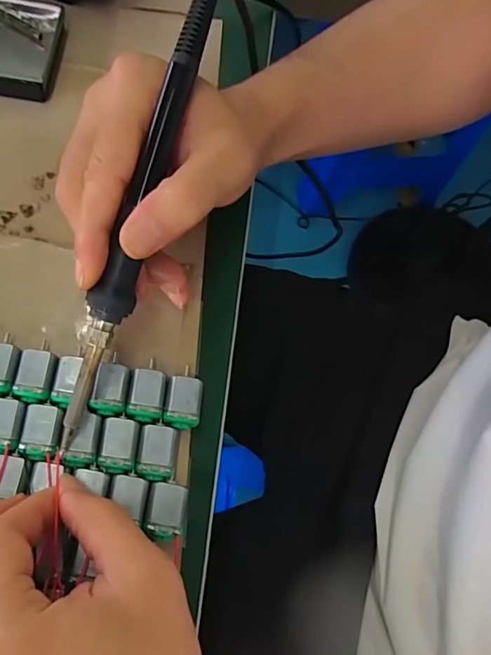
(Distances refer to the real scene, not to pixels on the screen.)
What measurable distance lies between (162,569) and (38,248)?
0.633 ft

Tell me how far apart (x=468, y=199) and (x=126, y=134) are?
950 mm

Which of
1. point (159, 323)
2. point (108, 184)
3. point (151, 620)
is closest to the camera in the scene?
point (151, 620)

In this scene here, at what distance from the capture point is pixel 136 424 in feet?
0.745

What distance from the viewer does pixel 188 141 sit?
216 millimetres

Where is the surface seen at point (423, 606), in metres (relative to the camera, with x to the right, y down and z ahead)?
(0.112, 0.181, 0.304)

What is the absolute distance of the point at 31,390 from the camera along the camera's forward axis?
220mm

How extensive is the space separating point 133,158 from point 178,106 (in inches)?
1.21

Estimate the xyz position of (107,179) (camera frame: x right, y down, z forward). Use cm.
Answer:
(-6.1, -6.2, 19.7)

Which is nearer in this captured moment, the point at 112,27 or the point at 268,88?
the point at 268,88

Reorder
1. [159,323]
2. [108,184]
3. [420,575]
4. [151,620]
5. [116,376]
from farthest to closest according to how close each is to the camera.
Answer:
[420,575]
[159,323]
[116,376]
[108,184]
[151,620]

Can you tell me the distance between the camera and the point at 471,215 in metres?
1.050

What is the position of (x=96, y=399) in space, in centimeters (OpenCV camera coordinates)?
(-7.7, 3.7, 22.5)

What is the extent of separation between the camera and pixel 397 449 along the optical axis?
0.343 meters

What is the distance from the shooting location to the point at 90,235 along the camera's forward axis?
0.195m

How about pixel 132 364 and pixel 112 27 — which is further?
pixel 112 27

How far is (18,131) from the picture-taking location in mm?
291

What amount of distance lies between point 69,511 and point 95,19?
13.24 inches

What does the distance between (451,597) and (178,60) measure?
1.079ft

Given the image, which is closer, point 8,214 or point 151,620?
point 151,620

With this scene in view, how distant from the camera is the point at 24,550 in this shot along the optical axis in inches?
5.89

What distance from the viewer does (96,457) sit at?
21.6 centimetres

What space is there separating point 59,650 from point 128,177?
17.6cm
